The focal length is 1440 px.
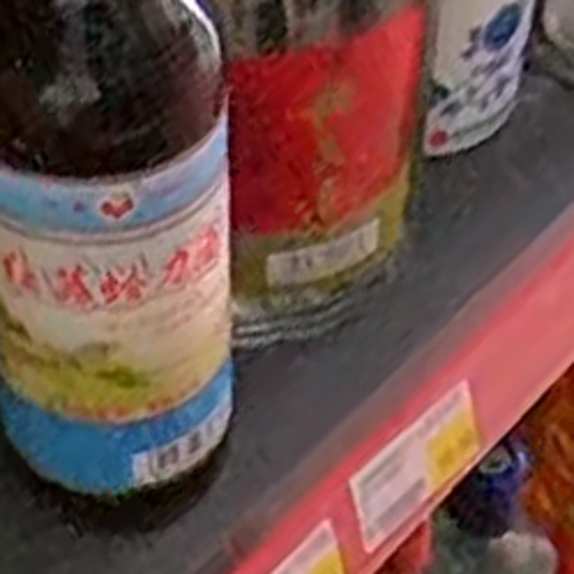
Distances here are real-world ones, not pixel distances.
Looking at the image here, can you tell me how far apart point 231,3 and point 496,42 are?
13.7cm

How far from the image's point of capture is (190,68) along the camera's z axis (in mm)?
330

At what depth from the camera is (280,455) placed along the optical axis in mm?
438

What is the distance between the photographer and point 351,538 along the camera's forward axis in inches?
17.81

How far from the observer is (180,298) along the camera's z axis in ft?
1.188

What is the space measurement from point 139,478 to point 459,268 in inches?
6.19

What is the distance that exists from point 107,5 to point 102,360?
0.307 feet

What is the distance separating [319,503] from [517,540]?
19.9 cm

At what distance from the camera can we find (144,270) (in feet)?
1.134

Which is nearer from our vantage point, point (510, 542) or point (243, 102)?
point (243, 102)

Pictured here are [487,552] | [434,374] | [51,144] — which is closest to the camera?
[51,144]

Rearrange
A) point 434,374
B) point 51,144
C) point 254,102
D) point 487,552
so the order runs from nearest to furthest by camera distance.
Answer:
point 51,144
point 254,102
point 434,374
point 487,552

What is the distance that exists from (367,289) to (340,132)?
5.5cm

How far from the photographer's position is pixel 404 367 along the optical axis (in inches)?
18.54

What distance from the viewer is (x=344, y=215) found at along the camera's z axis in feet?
1.461

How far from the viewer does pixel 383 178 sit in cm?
44.5

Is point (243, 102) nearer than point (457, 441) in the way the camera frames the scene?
Yes

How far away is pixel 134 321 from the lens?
1.168 ft

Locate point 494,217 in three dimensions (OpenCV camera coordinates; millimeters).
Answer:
(74, -25, 519)

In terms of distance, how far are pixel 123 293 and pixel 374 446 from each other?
13.9 centimetres

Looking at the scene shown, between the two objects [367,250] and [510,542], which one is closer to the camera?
[367,250]

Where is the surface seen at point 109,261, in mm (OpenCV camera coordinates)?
(-42, -6, 340)

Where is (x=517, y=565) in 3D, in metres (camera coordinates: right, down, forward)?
(0.097, 0.117, 0.628)
